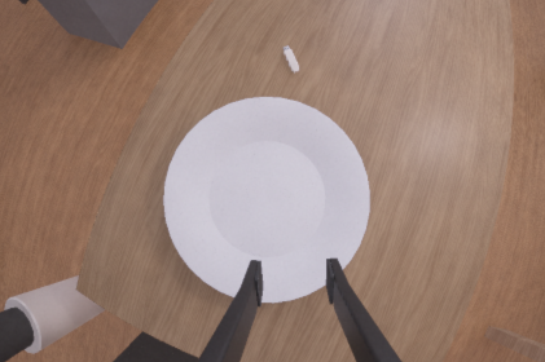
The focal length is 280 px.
- Up or down in my own frame, to aim at the plug?
= up
- What left/right and up/down correction puts point <312, 36> dead ahead of the jaws, in mm? Count right and down as positive.
= (29, -194)
- What distance along the pointing axis separates the jaws from point <347, 195>, in mm?
= 150
- Say how far the tool tip is from the plate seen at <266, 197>. [mm]
= 151
- After a 100 mm push forward along its pointing axis, is the end effector still shy of the plug? (yes/no)
= yes
- Along the hand's own axes, what displacement gets it to point <176, 332>, in mm? Positive means right and down and forward.
= (-139, 151, 82)
- To get my fingers lined up with point <347, 195>, which way and how far do I move sideways, in mm? Use signs: + is right.
= 62
- Work out how far point <312, 36> is from the camera's viewpoint. [mm]
= 336
